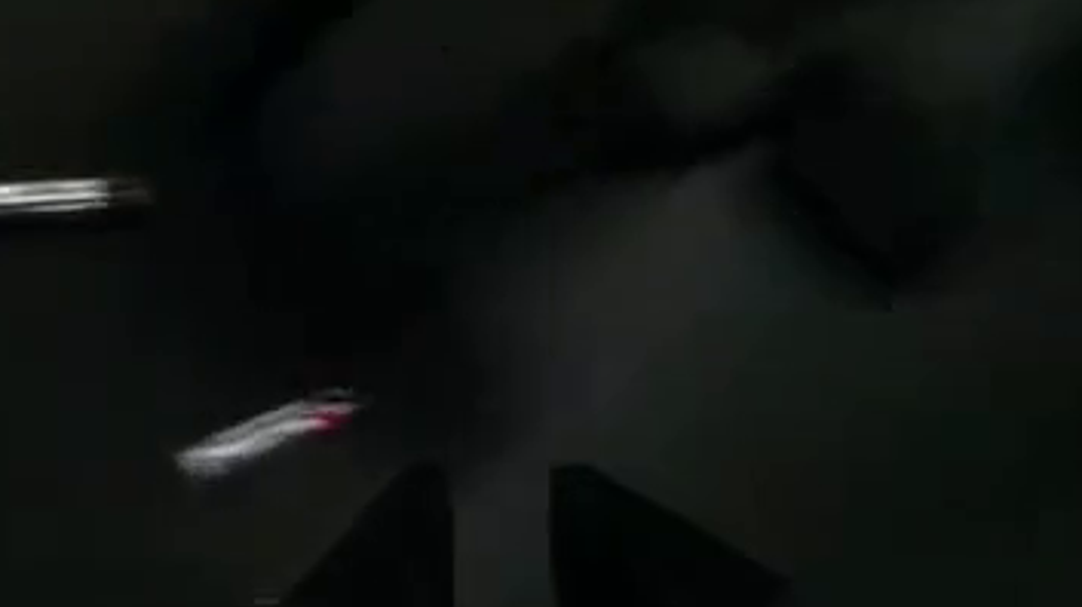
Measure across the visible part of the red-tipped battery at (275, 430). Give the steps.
Physical size: about 4.4 cm
Edge pixels: (182, 471), (354, 397)
Apparent size = sqrt((354 - 182)^2 + (471 - 397)^2) = 187 px
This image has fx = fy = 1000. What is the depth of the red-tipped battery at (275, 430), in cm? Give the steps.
Depth = focal length * physical size / apparent size = 1000 * 4.4 / 187 = 23.5 cm
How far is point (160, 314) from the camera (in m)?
0.240
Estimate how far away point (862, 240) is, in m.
0.158
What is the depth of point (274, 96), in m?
0.266
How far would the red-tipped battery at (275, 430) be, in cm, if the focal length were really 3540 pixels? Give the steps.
Depth = focal length * physical size / apparent size = 3540 * 4.4 / 187 = 83.3 cm
